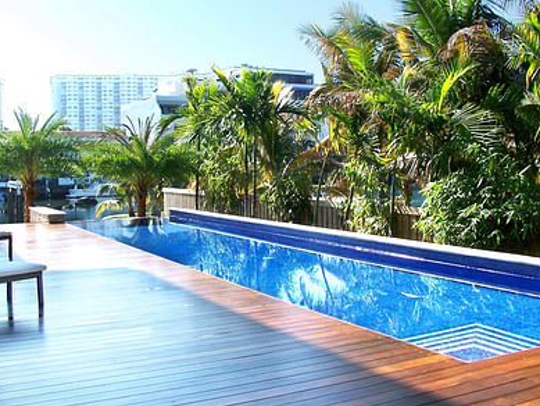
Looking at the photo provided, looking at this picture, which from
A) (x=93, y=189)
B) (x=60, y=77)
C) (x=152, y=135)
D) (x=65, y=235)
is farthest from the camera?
(x=60, y=77)

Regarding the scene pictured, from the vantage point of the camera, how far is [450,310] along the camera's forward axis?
21.1ft

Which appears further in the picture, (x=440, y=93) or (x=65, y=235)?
(x=65, y=235)

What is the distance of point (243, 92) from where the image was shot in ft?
39.4

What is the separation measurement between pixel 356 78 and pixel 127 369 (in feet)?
27.6

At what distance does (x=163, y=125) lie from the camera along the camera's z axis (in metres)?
15.2

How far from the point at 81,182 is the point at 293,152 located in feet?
49.1

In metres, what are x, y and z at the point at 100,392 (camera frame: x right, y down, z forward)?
(-0.86, 0.96, 3.41)

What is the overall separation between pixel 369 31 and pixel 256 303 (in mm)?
8038

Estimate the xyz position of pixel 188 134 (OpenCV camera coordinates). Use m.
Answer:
(-1.62, -1.37, 12.97)

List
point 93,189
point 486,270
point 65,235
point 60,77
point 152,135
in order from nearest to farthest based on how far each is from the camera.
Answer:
point 486,270
point 65,235
point 152,135
point 93,189
point 60,77

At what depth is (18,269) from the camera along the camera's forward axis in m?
5.03

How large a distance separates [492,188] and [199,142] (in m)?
6.63

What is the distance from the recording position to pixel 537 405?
2.98 m

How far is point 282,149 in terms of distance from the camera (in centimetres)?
1255

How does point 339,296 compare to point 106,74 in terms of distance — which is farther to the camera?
point 106,74

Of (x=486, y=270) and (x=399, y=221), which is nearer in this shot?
(x=486, y=270)

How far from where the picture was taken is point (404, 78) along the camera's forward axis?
9.08m

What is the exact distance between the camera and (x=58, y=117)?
16.6 meters

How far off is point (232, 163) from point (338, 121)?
3.45 meters

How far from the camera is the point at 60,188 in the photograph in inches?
1178

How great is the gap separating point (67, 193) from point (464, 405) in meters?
26.9

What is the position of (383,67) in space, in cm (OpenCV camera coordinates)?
(203, -241, 1147)
